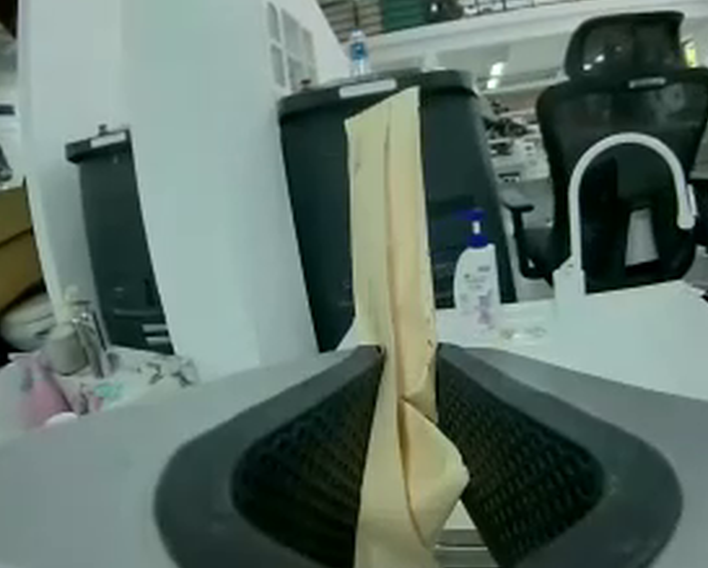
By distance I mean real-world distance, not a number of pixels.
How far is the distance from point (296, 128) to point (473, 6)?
5839 mm

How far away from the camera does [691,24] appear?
3.976m

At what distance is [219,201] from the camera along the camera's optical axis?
0.688 m

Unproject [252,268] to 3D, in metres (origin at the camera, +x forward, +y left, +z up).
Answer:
(0.766, 0.195, 0.025)

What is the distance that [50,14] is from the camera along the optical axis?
3.500 ft

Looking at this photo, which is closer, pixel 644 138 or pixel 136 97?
pixel 644 138

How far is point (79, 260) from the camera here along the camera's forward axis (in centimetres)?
137.2

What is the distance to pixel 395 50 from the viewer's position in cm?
530.6

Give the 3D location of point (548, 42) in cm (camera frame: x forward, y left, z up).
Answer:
(468.6, -297.3, 350.3)

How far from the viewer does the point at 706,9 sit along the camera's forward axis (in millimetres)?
3728

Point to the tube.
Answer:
[392,245]

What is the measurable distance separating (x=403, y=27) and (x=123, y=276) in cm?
581.7

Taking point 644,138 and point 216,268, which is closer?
point 644,138

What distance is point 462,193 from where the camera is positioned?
2.921 ft

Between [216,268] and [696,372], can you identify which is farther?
[216,268]

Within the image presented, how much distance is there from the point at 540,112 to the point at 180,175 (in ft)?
2.711

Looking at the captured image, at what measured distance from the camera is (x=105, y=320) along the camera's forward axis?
1.309 m

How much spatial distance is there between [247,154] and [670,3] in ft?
23.606
